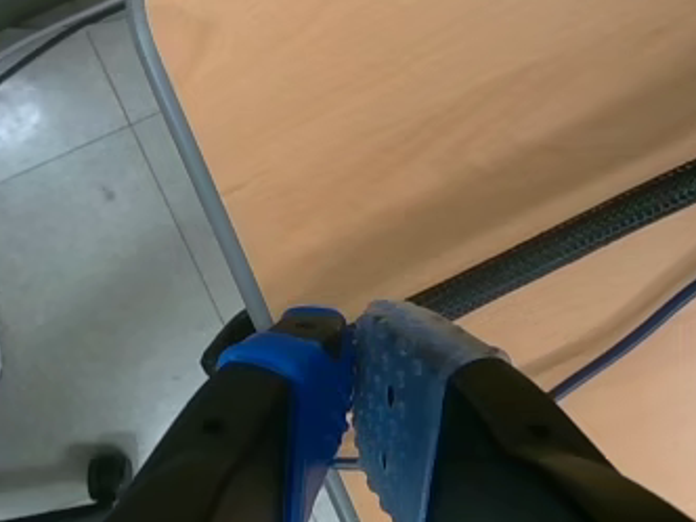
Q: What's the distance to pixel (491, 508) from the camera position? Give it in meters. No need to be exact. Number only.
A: 0.09
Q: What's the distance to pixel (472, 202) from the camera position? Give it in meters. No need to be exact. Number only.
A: 0.32
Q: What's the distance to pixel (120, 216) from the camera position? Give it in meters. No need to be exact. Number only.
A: 1.10
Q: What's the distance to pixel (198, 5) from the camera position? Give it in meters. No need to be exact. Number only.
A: 0.30
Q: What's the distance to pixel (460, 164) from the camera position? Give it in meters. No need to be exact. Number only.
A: 0.32
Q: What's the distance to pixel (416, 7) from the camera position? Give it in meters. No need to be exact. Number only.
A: 0.30
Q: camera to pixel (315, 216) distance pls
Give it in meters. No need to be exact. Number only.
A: 0.32
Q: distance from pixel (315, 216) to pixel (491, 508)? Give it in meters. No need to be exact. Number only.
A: 0.23
